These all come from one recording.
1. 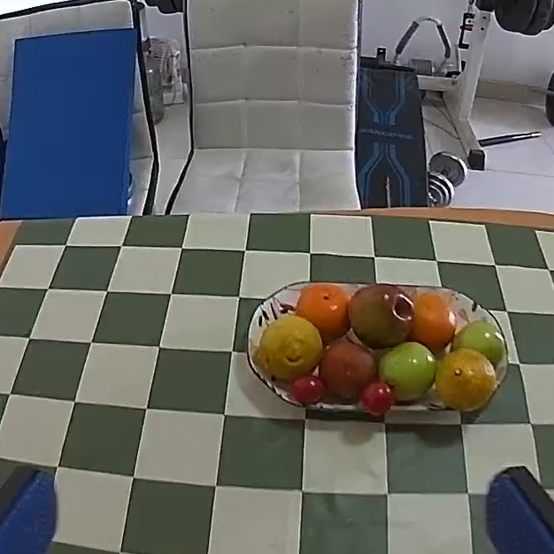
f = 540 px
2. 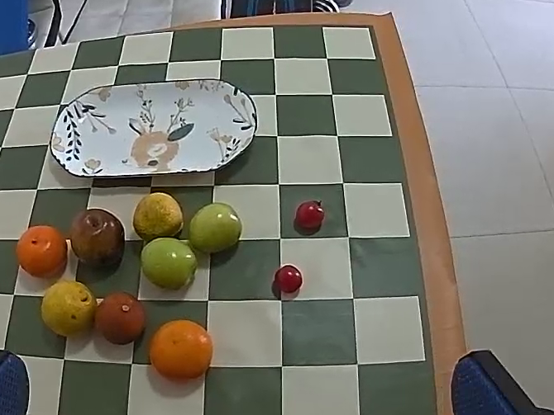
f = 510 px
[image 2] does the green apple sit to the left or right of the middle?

left

